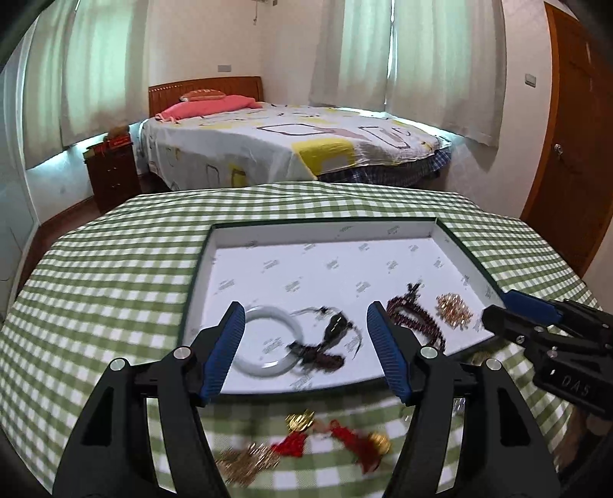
Give a pixel on a green-checked tablecloth, and its distance along the optical axis in cm.
x=115, y=268, 25 cm
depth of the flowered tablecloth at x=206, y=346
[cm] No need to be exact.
I'd need a view that shows the flowered tablecloth, and this one doesn't.
Where in the image do you see a shallow white tray, and how far from the camera (in cm)?
x=326, y=238, 32 cm
